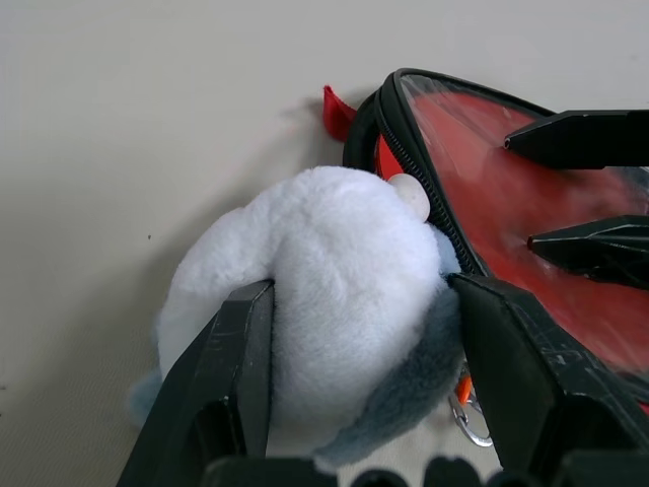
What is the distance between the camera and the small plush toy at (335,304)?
8.7 centimetres
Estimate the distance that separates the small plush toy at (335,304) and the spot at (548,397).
4.2 centimetres
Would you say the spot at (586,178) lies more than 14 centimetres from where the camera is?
yes
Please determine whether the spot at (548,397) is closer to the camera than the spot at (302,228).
yes
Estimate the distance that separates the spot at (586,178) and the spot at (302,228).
17.3 centimetres
